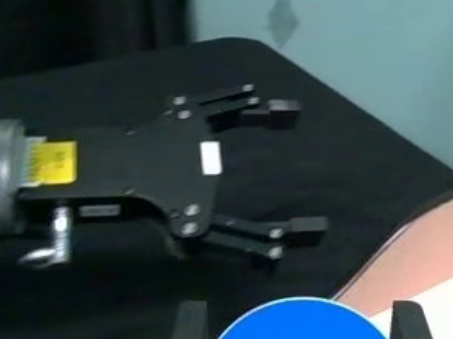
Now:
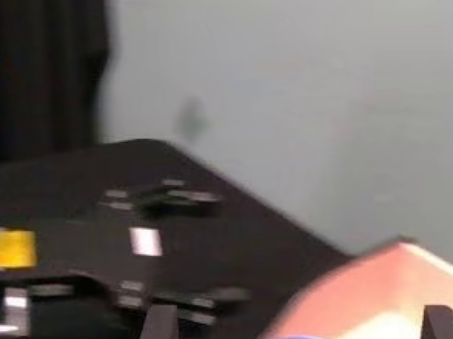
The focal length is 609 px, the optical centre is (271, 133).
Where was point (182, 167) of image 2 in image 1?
[264, 69]
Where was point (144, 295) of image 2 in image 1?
[202, 220]
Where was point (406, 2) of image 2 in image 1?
out of view
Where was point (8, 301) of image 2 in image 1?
[51, 222]
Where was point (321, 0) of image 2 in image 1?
out of view
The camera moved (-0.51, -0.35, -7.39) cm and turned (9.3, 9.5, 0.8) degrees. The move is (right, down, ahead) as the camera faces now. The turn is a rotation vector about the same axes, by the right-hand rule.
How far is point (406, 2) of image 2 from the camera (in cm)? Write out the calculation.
Match in image 1: out of view, so can't triangulate
Estimated depth ≈ 53.4 cm
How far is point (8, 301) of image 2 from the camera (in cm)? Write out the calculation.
Match in image 1: (51, 222)
Lens distortion: small
Corrected for the turn = (51, 222) rotated by (-9.3, -9.5, -0.8) degrees = (-82, 343)
Parallax in x = -82 − 8 = -90 px
Pixels from centre = -82 − 271 = -353 px
Depth = (focal length × move right − pixels from centre × move ahead) / parallax = (609 × (-0.51) − (-353) × (-7.39)) / (-90) = (-310.59 − 2608.67) / (-90) = -2919.26 / (-90) = 32.4 cm
